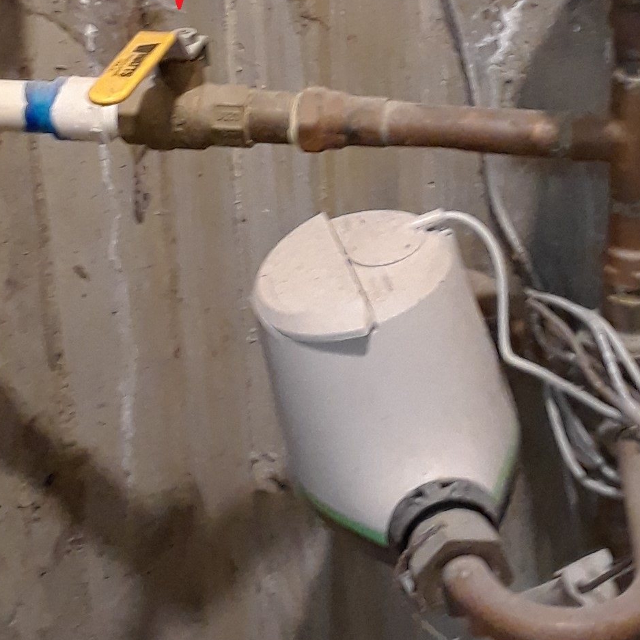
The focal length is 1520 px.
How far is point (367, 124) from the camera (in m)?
0.747
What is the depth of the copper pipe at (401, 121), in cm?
76.4
